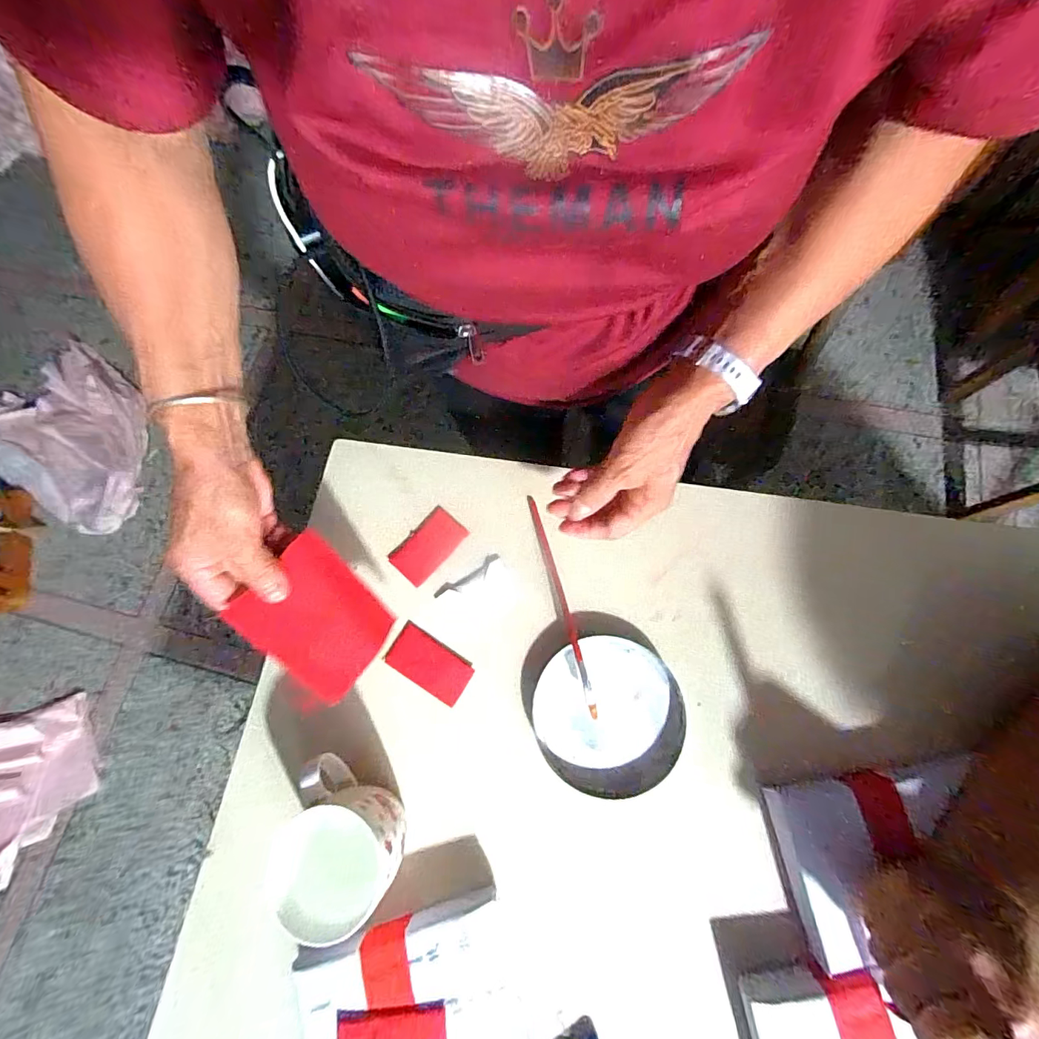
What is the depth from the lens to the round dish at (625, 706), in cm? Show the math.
Edges: (608, 635), (608, 799)
Actual size across the view ≈ 14.6 cm
Apparent size = 799 − 635 = 164 px
Focal length ≈ 450 px
Depth = focal length × actual size / apparent size = 450 × 14.6 / 164 = 40.1 cm
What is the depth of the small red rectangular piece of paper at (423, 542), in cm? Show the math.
Edges: (455, 519), (401, 574)
Actual size across the view ≈ 7.9 cm
Apparent size = √((455 − 401)² + (574 − 519)²) = 77 px
Depth = focal length × actual size / apparent size = 450 × 7.9 / 77 = 46.2 cm
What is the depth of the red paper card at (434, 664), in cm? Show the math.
Edges: (394, 640), (465, 689)
Actual size across the view ≈ 8.2 cm
Apparent size = √((465 − 394)² + (689 − 640)²) = 86 px
Depth = focal length × actual size / apparent size = 450 × 8.2 / 86 = 42.9 cm
